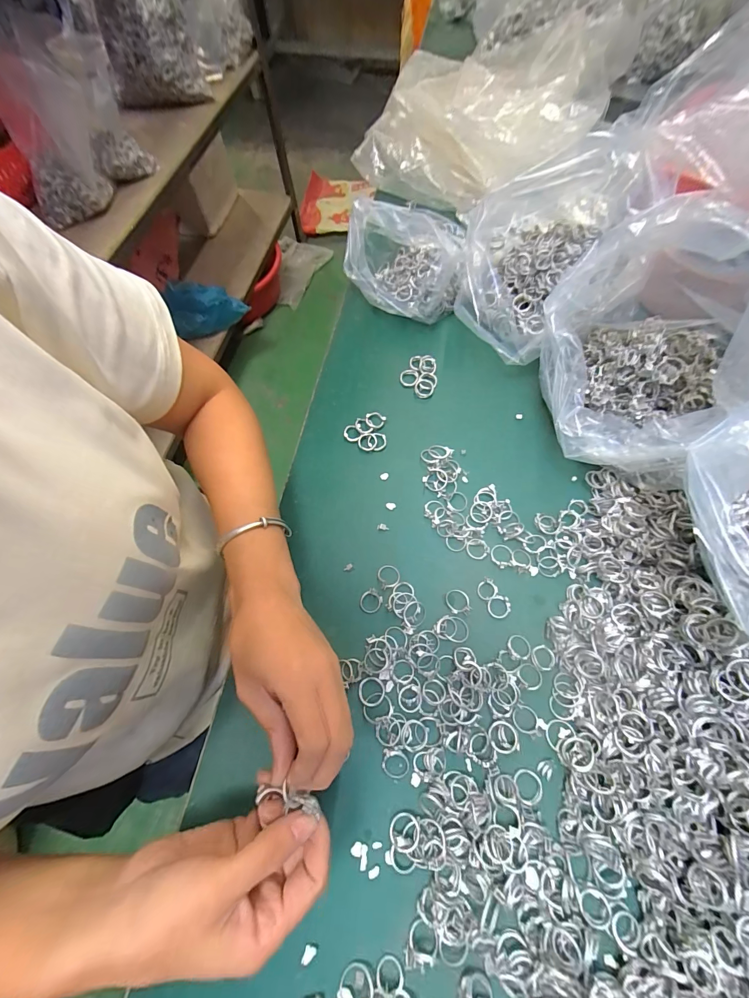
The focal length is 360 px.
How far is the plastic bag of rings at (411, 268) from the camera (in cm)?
45.2
